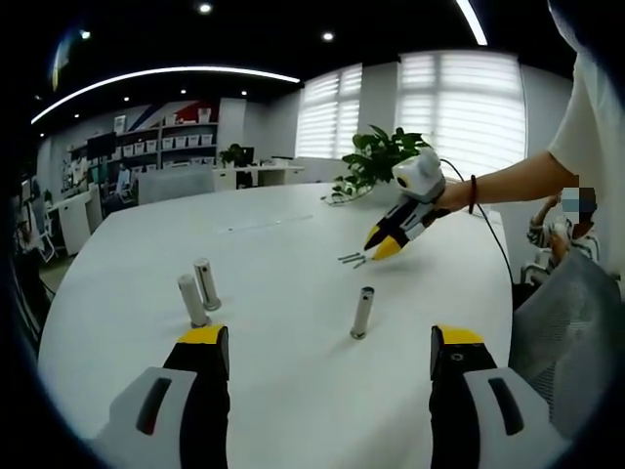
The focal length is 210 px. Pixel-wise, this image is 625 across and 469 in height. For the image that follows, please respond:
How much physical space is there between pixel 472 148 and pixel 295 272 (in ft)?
8.037

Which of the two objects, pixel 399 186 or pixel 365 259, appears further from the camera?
pixel 365 259

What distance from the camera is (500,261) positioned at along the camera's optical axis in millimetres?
423

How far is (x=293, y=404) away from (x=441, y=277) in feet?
1.087

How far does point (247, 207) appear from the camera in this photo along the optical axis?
0.688 metres

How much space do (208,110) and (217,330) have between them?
568.7 cm

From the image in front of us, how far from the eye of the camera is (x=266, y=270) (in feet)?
1.070

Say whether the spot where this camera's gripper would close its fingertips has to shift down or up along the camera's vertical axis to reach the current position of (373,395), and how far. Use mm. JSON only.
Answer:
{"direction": "down", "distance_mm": 81}

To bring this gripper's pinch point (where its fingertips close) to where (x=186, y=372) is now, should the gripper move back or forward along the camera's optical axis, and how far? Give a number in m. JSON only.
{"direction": "back", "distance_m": 0.063}

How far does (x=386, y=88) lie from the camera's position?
2.315 m

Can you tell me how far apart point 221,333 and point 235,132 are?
18.867 feet

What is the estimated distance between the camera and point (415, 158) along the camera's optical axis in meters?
0.293

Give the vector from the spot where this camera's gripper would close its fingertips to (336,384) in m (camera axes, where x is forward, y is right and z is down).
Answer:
(0.037, 0.005, 0.073)

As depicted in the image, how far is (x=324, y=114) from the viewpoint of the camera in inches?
133.36

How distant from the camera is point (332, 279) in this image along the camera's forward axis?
319mm

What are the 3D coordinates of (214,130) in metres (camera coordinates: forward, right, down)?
(4.116, -2.833, -2.712)

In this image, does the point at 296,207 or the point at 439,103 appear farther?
the point at 439,103

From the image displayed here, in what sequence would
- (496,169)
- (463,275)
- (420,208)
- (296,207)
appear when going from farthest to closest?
(496,169) > (296,207) > (463,275) > (420,208)

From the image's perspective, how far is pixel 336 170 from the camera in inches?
132.62

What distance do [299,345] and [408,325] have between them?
0.444 feet

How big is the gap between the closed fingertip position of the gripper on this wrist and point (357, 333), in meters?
0.108

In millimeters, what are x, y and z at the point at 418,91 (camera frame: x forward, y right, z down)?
(2017, 1203, -1935)

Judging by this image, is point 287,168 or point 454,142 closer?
point 454,142

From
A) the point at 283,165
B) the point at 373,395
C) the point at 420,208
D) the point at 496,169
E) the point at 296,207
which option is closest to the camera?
the point at 373,395

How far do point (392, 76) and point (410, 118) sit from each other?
2.504 ft

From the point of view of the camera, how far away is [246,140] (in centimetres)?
481.5

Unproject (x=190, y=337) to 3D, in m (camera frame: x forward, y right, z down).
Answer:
(0.077, -0.067, 0.049)
